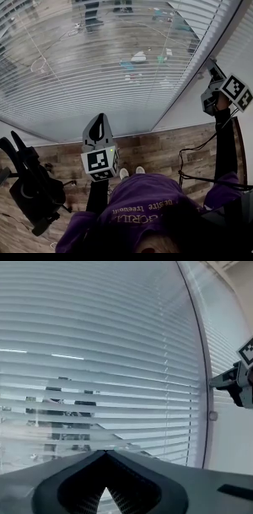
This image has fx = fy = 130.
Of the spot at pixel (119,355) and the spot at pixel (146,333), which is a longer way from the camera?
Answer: The spot at pixel (146,333)
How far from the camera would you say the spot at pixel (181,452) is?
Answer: 325 mm
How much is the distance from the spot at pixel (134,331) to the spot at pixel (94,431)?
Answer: 238 mm
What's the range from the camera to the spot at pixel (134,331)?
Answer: 290 mm
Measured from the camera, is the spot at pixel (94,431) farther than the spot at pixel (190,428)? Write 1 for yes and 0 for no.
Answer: 0
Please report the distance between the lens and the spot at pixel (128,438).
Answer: 250 mm
